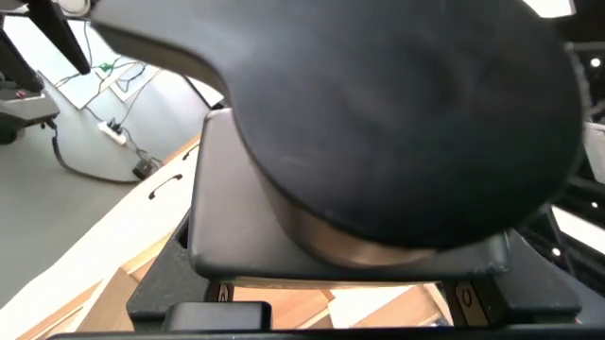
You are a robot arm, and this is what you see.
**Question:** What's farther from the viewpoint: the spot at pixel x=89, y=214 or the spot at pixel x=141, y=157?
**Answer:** The spot at pixel x=141, y=157.

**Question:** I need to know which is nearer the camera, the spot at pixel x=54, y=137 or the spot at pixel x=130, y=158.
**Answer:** The spot at pixel x=54, y=137.

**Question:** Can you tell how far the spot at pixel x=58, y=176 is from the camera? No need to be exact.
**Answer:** 1.4 m.

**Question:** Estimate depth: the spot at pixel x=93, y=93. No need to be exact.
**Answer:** 2.1 m.

